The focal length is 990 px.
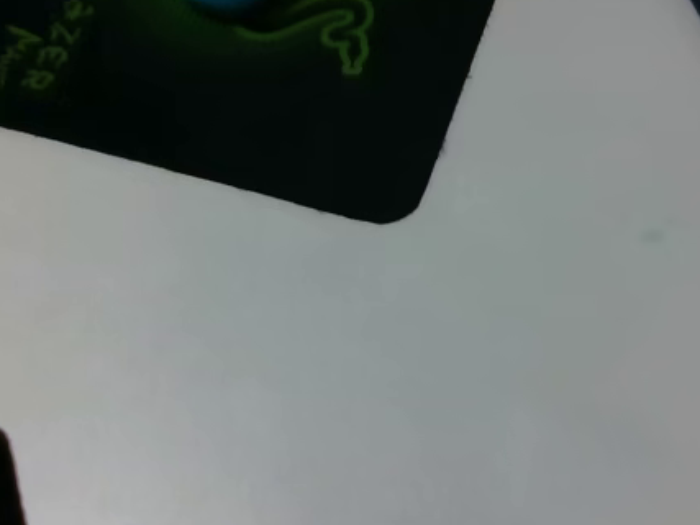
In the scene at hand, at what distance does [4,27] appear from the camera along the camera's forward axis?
1.574 ft

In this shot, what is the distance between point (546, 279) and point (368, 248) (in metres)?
0.073

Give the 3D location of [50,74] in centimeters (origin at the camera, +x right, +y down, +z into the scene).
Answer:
(-13.7, -8.6, 46.2)

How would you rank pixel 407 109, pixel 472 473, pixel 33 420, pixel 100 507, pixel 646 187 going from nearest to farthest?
pixel 100 507, pixel 472 473, pixel 33 420, pixel 646 187, pixel 407 109

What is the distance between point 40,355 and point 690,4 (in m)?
0.323

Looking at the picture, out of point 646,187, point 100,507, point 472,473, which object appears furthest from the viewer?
point 646,187

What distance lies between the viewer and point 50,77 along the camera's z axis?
46.1 centimetres

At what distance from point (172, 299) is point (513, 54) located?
18.8 cm

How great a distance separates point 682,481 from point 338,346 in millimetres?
133

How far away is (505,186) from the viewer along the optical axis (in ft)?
1.353

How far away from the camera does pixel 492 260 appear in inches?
15.57

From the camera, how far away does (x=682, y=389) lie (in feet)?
1.190

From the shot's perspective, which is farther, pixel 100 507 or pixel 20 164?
pixel 20 164

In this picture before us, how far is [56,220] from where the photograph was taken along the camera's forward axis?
0.423m

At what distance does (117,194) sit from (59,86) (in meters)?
0.068

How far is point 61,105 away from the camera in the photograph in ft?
1.484

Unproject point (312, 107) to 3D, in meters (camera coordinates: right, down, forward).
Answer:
(-0.017, -0.069, 0.440)

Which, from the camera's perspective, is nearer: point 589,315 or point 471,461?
point 471,461

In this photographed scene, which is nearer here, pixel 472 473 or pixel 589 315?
pixel 472 473

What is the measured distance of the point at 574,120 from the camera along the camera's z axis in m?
0.427

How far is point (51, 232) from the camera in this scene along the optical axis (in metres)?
0.420

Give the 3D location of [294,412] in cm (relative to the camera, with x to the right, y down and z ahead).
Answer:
(-2.1, 5.6, 37.1)

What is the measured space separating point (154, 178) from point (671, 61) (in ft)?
0.765
